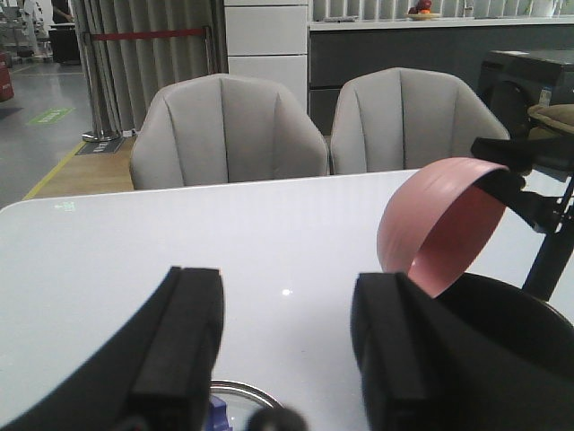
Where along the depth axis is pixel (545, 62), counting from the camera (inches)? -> 74.4
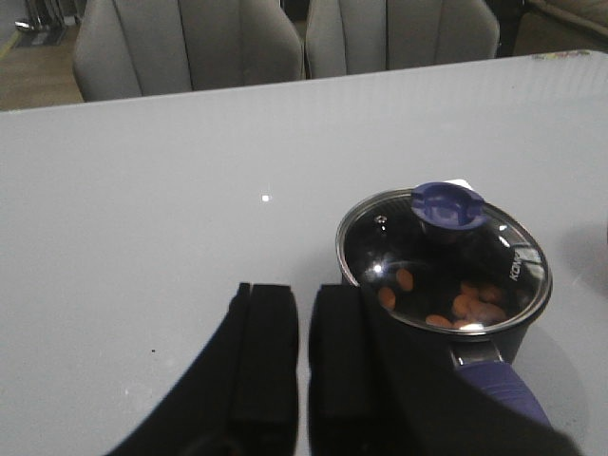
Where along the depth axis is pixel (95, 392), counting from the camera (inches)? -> 15.3
